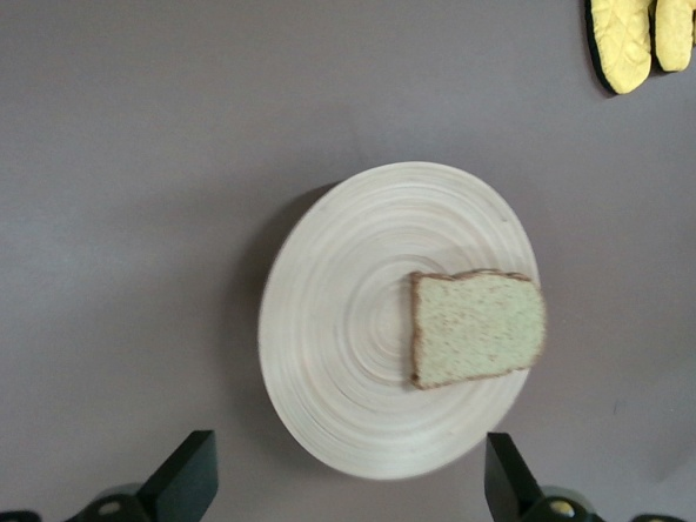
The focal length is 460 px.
With respect to the gripper tips, the lateral displacement of the plate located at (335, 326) is 31 millimeters to the left.
For the fingertips to be even with the plate, the arm must advance 258 millimeters.
